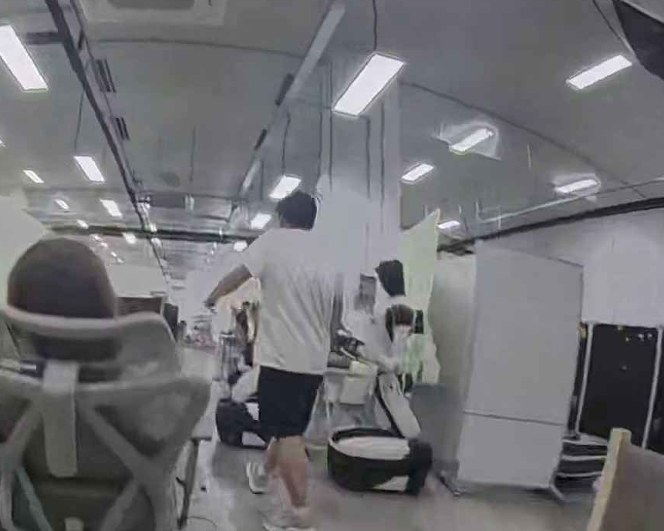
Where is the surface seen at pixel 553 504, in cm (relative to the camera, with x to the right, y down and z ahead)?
(185.9, 163.0, 289.2)

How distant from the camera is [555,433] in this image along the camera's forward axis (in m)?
3.102

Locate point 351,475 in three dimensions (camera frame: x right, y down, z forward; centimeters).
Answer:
(17.8, 132.6, 264.6)

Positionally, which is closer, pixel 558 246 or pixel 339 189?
pixel 339 189

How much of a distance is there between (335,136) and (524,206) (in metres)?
4.216

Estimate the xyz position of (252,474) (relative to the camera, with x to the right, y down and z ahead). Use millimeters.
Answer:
(-487, 1379, 2651)

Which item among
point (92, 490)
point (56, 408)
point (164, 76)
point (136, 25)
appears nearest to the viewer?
point (56, 408)

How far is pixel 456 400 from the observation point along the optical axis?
3.137 metres

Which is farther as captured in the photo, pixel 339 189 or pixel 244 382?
pixel 339 189

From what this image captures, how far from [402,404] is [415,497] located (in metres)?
0.633

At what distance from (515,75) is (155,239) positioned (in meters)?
6.613

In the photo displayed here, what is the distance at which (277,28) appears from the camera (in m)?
5.491

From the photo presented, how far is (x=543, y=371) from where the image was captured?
10.262 ft

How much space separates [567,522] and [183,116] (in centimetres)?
764.4

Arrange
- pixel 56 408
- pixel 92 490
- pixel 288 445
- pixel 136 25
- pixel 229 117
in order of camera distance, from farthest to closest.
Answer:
pixel 229 117 → pixel 136 25 → pixel 288 445 → pixel 92 490 → pixel 56 408

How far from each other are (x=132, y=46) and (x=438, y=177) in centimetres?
537.2

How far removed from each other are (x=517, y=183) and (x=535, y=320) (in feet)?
19.289

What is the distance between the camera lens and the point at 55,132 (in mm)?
6600

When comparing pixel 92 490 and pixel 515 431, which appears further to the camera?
pixel 515 431

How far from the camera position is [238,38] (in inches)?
226.41

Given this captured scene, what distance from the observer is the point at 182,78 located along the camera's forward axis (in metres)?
6.429

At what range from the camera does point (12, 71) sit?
330.4cm

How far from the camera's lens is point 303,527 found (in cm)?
196.7
